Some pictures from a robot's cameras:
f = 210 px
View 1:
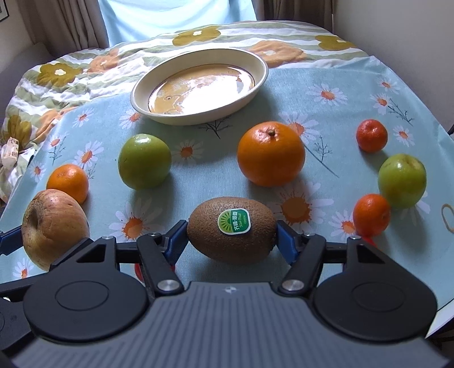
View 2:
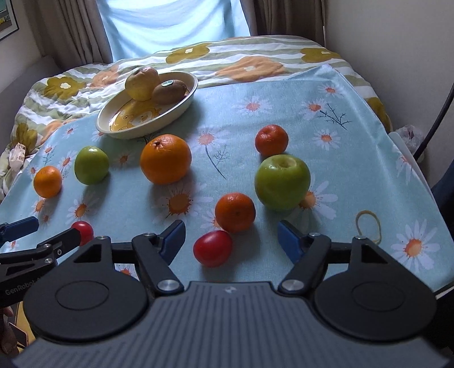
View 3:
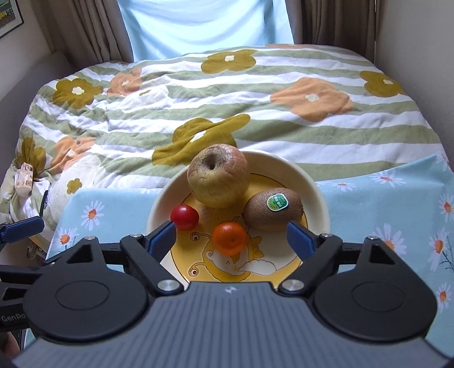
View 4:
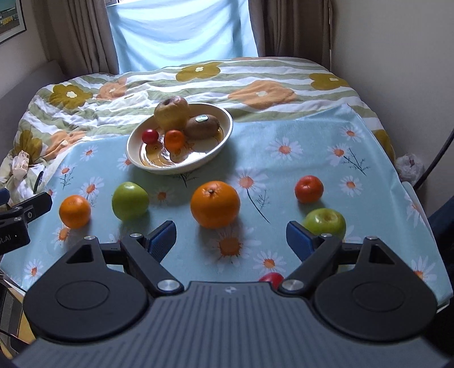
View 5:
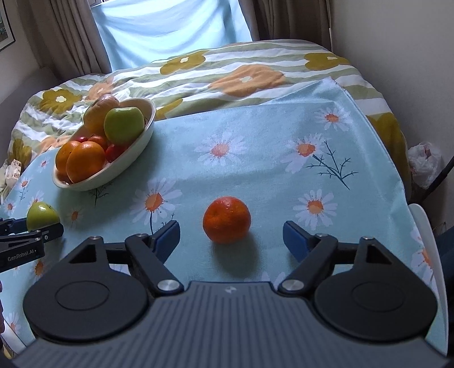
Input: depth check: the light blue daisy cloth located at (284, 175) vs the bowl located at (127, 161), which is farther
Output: the bowl
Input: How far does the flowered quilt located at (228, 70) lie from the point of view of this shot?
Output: 82.8 centimeters
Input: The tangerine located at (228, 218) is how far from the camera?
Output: 15.3 centimeters
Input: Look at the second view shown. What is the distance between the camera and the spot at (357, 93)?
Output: 29.2 centimeters
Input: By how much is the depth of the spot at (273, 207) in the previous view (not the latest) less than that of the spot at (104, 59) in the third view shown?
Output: 87.4 centimeters
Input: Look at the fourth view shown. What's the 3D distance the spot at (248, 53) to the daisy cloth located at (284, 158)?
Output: 145.9 centimeters
